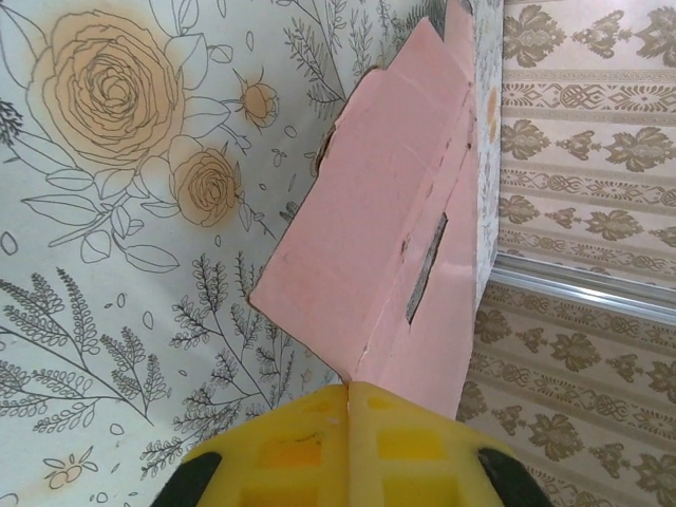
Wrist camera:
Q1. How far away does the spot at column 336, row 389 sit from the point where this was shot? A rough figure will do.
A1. 9 centimetres.

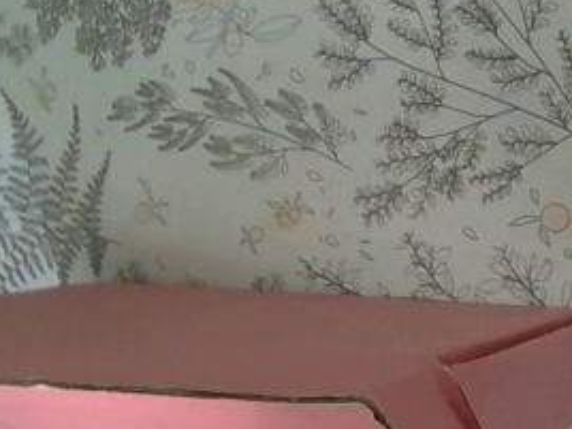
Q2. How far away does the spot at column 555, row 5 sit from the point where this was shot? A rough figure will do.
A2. 25 centimetres.

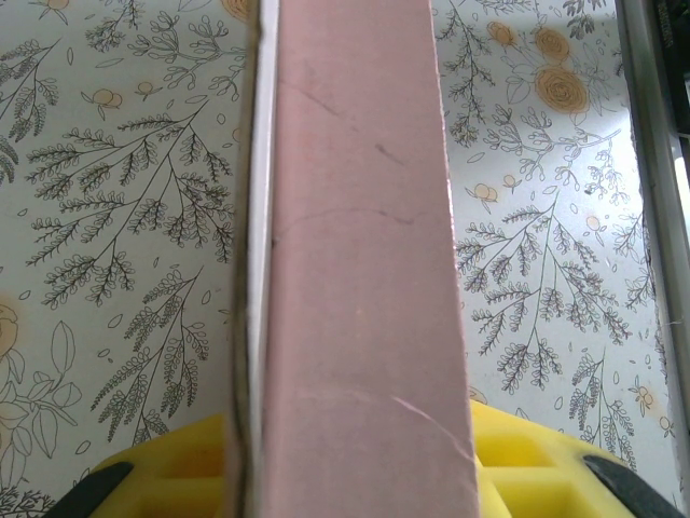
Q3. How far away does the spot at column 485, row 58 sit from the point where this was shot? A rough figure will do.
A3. 27 centimetres.

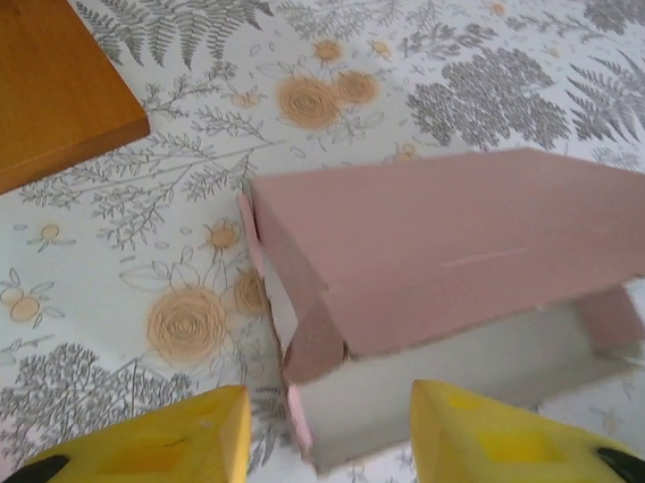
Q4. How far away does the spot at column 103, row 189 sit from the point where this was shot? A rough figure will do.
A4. 25 centimetres.

